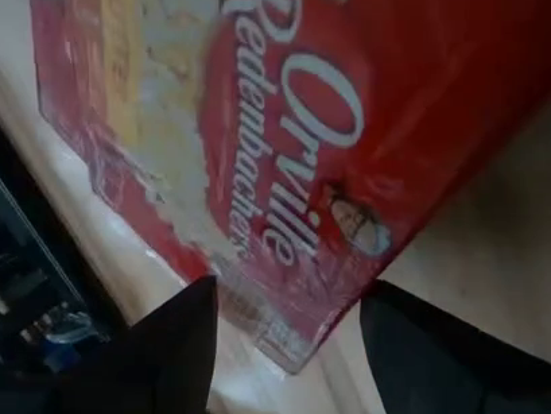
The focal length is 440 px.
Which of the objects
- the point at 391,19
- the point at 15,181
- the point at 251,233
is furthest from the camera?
the point at 15,181

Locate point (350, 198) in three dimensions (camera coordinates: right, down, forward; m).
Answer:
(0.014, -0.001, 0.081)

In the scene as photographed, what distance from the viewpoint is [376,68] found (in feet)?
0.221

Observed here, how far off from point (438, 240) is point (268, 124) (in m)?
0.047

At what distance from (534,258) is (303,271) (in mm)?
46

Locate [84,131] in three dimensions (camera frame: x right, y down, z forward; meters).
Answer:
(-0.063, -0.025, 0.142)

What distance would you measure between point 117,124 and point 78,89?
0.069ft

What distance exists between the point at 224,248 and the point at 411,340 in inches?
2.12

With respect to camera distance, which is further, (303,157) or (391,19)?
(303,157)

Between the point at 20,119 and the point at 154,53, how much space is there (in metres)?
0.188

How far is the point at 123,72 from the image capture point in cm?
11.2

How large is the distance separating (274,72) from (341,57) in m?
0.015

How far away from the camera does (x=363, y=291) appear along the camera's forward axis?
0.092 m

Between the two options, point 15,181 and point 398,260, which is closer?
point 398,260

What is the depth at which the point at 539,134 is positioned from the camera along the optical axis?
0.076 meters

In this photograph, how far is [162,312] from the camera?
81 mm

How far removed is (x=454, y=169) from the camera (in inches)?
2.65

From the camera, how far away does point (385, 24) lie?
2.50 inches

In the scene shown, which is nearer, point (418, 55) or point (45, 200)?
point (418, 55)

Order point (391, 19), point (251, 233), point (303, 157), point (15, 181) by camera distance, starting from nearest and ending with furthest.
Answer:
point (391, 19) → point (303, 157) → point (251, 233) → point (15, 181)

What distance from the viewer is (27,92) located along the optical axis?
0.217 meters

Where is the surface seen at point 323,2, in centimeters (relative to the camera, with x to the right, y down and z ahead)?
(0.7, -3.1, 6.8)

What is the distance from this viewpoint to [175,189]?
11.8 cm
